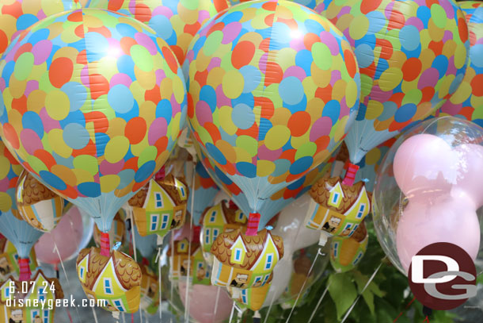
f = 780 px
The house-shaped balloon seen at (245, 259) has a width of 0.7 feet.
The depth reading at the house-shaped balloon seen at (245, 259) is 7.6 feet.
